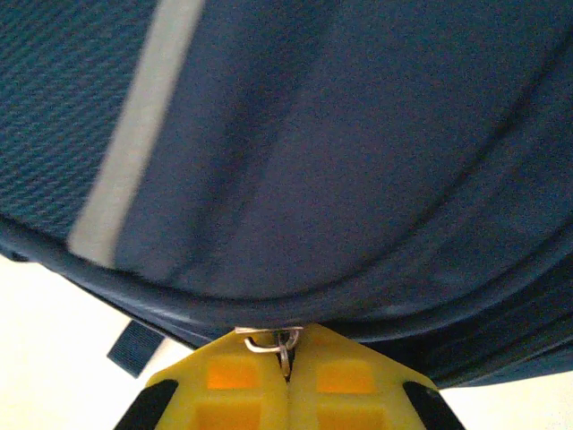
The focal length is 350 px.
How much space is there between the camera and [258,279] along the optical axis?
0.070m

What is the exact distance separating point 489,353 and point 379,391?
0.064 m

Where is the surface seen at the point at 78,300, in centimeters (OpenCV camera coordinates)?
(-15.3, 6.3, 25.8)

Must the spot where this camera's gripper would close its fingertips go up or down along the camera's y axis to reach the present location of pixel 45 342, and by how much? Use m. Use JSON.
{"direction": "down", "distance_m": 0.068}

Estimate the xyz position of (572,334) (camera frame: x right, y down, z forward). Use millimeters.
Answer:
(80, 33, 97)

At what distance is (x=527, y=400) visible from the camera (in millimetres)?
175

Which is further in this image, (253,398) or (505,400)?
(505,400)

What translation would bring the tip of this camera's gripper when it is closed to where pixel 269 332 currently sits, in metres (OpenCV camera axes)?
(-0.005, -0.006, -0.013)

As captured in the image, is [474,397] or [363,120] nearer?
[363,120]

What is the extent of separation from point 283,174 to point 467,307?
6.2cm

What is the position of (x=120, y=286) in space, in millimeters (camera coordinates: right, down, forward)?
(-31, 13, 66)

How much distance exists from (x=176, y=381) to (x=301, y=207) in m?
0.039

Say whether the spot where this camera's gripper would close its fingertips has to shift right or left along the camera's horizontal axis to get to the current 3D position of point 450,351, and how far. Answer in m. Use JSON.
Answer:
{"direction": "right", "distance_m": 0.050}

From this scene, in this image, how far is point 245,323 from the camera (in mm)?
68

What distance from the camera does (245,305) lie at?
0.069m

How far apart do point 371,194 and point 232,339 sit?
0.045m

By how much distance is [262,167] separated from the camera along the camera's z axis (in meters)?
0.065

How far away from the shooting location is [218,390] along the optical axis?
0.062 meters

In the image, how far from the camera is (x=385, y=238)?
70mm

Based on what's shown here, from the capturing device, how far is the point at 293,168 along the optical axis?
0.065m

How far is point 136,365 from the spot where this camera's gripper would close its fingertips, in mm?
203

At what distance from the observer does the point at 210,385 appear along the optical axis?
6.6 centimetres

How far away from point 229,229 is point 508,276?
0.231ft

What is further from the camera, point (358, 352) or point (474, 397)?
point (474, 397)

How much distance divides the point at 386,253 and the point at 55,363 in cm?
31.3
